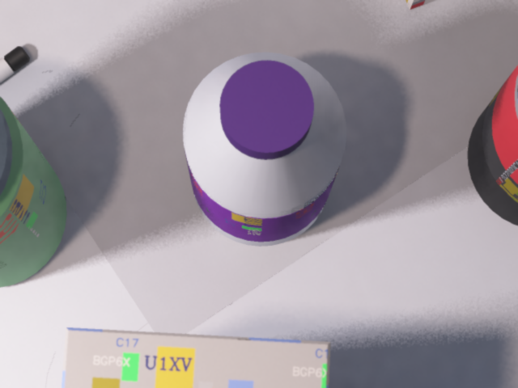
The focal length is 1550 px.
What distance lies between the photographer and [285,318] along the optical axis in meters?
0.617

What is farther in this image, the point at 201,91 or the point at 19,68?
the point at 19,68

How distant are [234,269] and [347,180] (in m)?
0.058

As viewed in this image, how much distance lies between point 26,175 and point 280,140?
0.277ft

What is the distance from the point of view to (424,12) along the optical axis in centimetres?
63.7

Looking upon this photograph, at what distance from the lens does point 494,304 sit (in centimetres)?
61.9

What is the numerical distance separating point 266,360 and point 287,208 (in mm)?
136

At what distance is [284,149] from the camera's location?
487 millimetres

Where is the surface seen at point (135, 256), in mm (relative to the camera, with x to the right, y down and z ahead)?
(-49, 25, 620)

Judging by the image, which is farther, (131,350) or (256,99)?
(256,99)

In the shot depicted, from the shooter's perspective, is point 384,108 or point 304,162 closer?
point 304,162

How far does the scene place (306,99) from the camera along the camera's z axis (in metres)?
0.490

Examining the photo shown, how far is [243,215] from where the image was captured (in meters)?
0.540

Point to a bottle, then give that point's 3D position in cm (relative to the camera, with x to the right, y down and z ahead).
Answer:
(263, 147), at (0.1, -1.5, 48.7)

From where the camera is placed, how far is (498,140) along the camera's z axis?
55.5 cm

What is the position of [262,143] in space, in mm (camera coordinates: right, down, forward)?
(1, -16, 488)

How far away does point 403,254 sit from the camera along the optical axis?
62.2 centimetres

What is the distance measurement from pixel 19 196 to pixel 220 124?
0.069 meters
